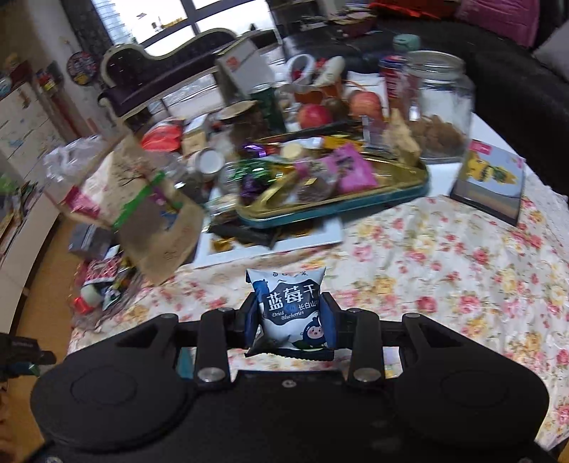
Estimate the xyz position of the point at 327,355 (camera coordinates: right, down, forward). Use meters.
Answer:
(0.017, 0.057, 0.115)

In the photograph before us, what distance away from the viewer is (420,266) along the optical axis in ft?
0.974

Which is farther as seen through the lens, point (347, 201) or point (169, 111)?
point (169, 111)

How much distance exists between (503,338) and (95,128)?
2597 millimetres

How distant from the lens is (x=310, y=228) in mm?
376

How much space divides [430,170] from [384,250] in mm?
190

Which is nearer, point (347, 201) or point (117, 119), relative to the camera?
point (347, 201)

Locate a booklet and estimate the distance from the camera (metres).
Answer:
(489, 178), 0.305 metres

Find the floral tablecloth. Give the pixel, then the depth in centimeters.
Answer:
(445,256), 29.4 centimeters

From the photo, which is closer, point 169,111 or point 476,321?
point 476,321

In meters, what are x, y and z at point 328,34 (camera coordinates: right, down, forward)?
(0.195, -1.051, 1.098)

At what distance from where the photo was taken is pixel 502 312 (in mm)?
224

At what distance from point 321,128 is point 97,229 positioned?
17.59 inches

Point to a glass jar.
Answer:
(439, 103)

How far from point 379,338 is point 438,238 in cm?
29.0

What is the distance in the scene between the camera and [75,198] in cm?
30.8

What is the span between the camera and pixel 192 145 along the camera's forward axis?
540 millimetres

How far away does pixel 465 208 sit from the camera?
32.3cm

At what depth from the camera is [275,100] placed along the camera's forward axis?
1.603 feet

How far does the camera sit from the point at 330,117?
49.4 cm
